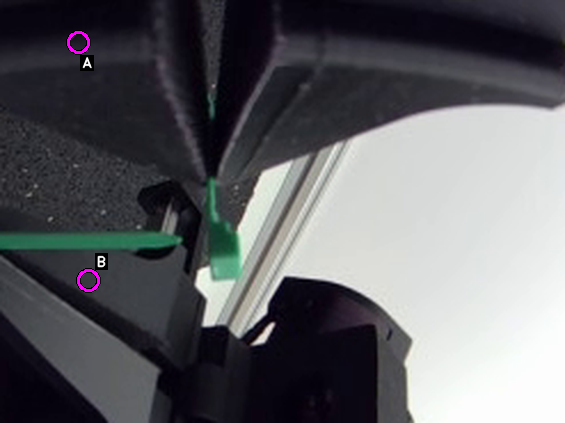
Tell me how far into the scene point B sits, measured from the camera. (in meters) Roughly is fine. About 0.11 meters
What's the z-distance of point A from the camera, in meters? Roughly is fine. About 0.04 meters
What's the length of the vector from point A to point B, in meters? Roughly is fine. About 0.08 meters
